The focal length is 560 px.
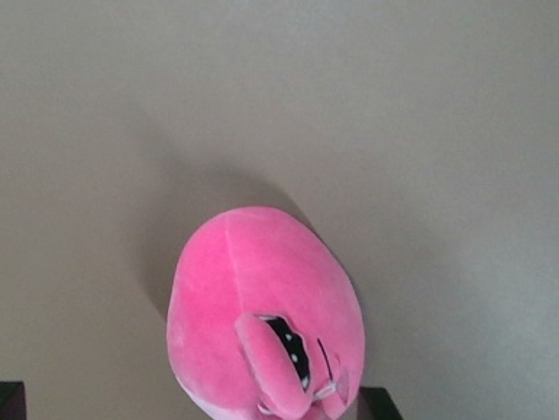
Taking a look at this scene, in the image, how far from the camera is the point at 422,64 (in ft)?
1.44

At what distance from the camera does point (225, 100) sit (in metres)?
0.45

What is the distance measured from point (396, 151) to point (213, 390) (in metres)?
0.23

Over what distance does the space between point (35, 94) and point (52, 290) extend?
0.18 metres

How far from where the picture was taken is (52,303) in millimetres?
506

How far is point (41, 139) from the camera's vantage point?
18.54 inches

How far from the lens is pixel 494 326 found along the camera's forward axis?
0.48 m

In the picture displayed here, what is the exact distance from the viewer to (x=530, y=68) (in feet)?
1.43

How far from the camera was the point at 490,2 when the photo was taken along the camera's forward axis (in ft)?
1.40

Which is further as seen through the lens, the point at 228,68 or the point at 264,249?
the point at 228,68

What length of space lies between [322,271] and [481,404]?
0.21 metres

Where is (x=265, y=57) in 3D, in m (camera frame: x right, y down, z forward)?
(-0.012, -0.121, 0.445)

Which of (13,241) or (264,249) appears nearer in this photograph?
(264,249)

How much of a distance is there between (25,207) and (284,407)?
312 millimetres

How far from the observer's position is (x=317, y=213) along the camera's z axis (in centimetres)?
47.1

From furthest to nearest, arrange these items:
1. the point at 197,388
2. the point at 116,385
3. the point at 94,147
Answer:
1. the point at 116,385
2. the point at 94,147
3. the point at 197,388

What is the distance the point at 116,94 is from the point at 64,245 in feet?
0.47

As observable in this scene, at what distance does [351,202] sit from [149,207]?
6.72 inches

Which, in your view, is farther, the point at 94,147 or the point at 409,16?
the point at 94,147

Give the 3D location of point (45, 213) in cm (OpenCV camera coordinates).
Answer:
(-21.0, 0.3, 48.6)

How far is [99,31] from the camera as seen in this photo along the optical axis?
44.8 centimetres

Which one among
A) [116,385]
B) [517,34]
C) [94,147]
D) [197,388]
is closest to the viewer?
[197,388]

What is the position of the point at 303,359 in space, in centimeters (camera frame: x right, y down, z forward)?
(1.4, 8.9, 33.7)
